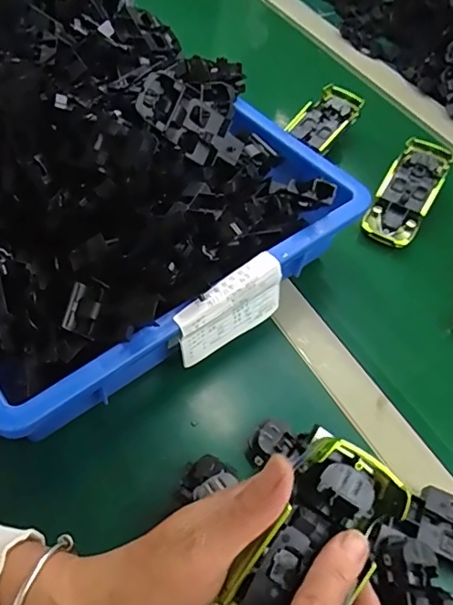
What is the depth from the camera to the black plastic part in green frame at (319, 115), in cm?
60.7
